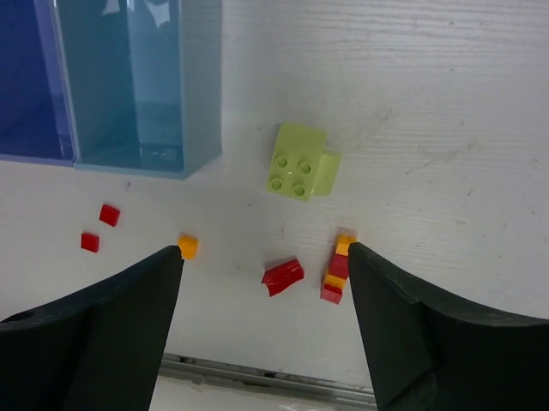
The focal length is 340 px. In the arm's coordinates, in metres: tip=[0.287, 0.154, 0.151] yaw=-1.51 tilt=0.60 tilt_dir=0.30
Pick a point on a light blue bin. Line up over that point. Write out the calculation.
Light blue bin: pixel (141, 60)
Where the gripper would land: (289, 199)
Offset right in the image: about -0.114 m
Offset up in the image: about 0.096 m
Image right, in the arm's axes = (cos(yaw), sin(yaw)) = (cos(-1.51), sin(-1.51)) = (0.061, -0.998)
Image up, in the arm's axes = (-sin(yaw), cos(yaw)) = (0.998, 0.061)
Move = offset right * image right + offset up * image up = -0.114 * (0.061, -0.998) + 0.096 * (0.998, 0.061) = (0.089, 0.120) m
New position = tip + move = (0.287, 0.154) + (0.089, 0.120) = (0.376, 0.274) m
Distance to move = sqrt(0.089^2 + 0.120^2) = 0.149 m
Already lined up (within 0.02 m)? 0.149 >= 0.02, so no
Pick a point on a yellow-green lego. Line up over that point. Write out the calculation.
Yellow-green lego: pixel (304, 170)
Where the gripper would land: (289, 199)
Offset right in the image: about 0.010 m
Offset up in the image: about 0.018 m
Image right, in the arm's axes = (cos(yaw), sin(yaw)) = (cos(-1.51), sin(-1.51)) = (0.061, -0.998)
Image up, in the arm's axes = (-sin(yaw), cos(yaw)) = (0.998, 0.061)
Move = offset right * image right + offset up * image up = 0.010 * (0.061, -0.998) + 0.018 * (0.998, 0.061) = (0.019, -0.009) m
New position = tip + move = (0.287, 0.154) + (0.019, -0.009) = (0.306, 0.145) m
Distance to move = sqrt(0.019^2 + (-0.009)^2) = 0.021 m
Already lined up (within 0.02 m)? 0.021 >= 0.02, so no
